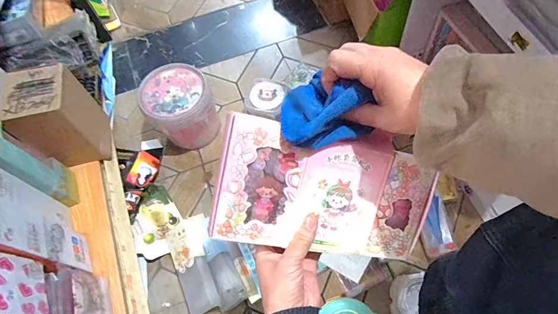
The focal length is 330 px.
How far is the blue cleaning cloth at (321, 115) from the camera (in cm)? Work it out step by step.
Edges: (282, 102), (375, 102)
Physical size ≈ 9.1 cm
Apparent size = 375 - 282 = 93 px
Depth = focal length × physical size / apparent size = 330 × 9.1 / 93 = 32.3 cm
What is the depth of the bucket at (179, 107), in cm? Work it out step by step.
Edges: (181, 63), (181, 148)
Physical size ≈ 20.1 cm
Apparent size = 148 - 63 = 85 px
Depth = focal length × physical size / apparent size = 330 × 20.1 / 85 = 78.0 cm
